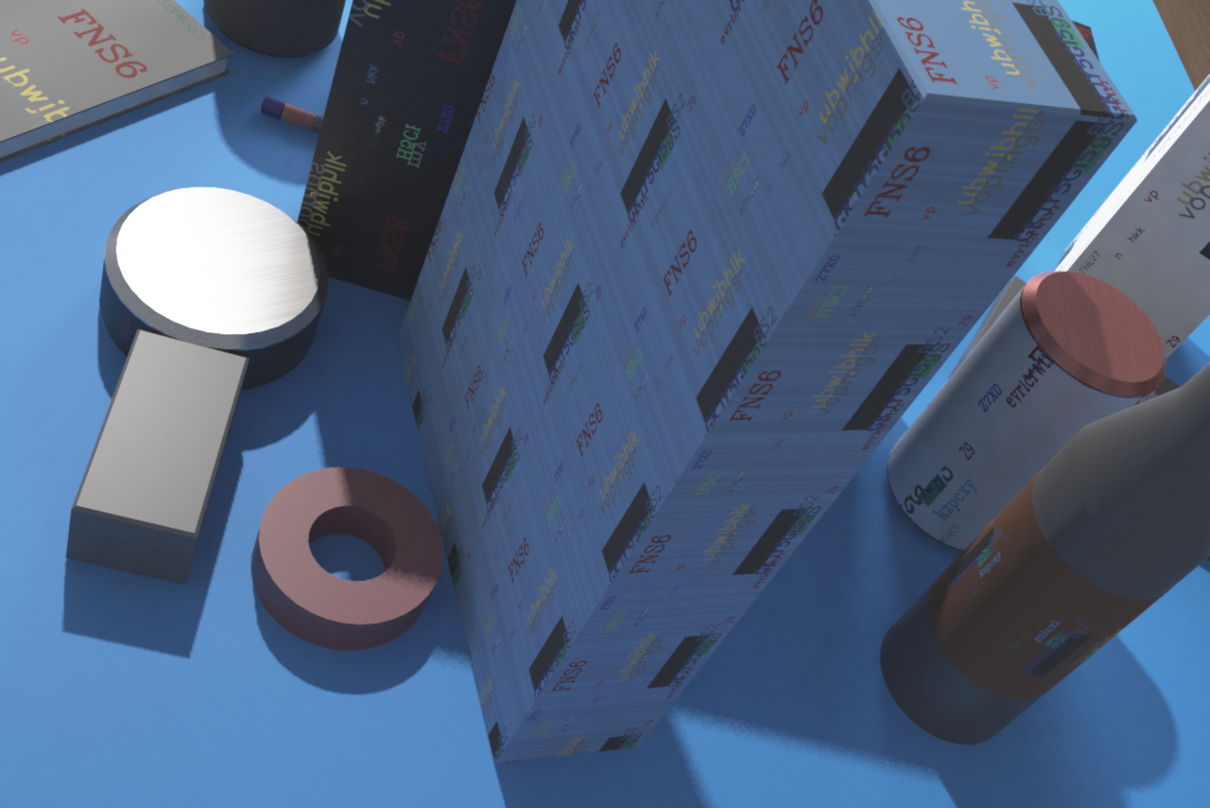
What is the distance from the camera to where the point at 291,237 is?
1.891ft

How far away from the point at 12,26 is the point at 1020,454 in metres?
0.471

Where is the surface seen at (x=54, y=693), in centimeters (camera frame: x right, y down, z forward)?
(-17.9, 9.4, 46.6)

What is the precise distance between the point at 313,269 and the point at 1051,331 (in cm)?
29.2

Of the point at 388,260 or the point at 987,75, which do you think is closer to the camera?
the point at 987,75

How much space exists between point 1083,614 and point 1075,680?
13.0 centimetres

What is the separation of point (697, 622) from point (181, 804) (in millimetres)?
174

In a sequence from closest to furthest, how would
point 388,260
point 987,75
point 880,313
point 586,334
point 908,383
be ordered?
point 987,75, point 880,313, point 908,383, point 586,334, point 388,260

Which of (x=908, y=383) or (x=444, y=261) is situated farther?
(x=444, y=261)

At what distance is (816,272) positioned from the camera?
31.8cm

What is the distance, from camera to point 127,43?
2.125 feet

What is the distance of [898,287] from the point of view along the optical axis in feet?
1.086

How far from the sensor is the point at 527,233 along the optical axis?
47.2 centimetres

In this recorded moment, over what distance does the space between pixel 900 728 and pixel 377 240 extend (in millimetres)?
291

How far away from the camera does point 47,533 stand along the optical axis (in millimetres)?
500

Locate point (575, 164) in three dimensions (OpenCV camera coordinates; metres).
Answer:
(-0.009, -0.073, 0.436)

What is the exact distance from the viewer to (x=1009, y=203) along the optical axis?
0.316 meters

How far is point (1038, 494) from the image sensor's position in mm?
505

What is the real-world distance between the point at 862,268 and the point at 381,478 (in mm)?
266

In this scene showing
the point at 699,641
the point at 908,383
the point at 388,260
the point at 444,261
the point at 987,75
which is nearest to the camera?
the point at 987,75

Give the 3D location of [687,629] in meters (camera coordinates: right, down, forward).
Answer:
(0.026, 0.071, 0.453)

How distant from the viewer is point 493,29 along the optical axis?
51.7cm
